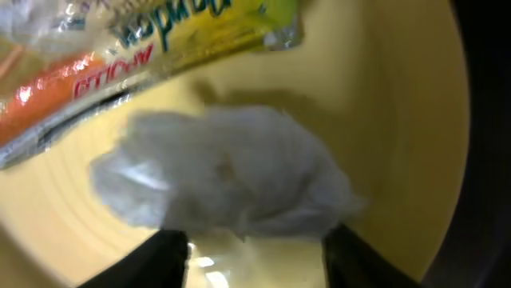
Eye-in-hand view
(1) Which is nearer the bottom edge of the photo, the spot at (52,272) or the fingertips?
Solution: the spot at (52,272)
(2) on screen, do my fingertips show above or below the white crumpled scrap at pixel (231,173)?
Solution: below
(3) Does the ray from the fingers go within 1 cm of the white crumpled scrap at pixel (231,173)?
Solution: no
